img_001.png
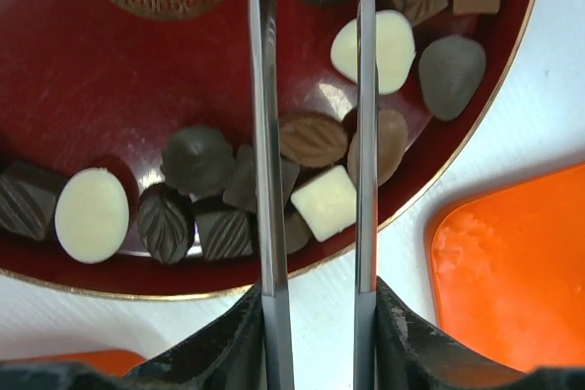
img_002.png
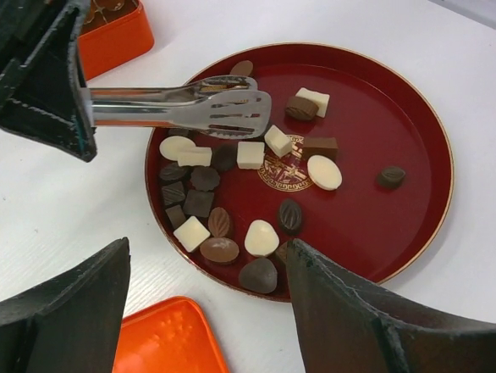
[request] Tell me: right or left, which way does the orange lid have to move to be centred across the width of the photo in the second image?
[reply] right
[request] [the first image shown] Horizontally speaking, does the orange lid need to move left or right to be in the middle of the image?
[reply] left
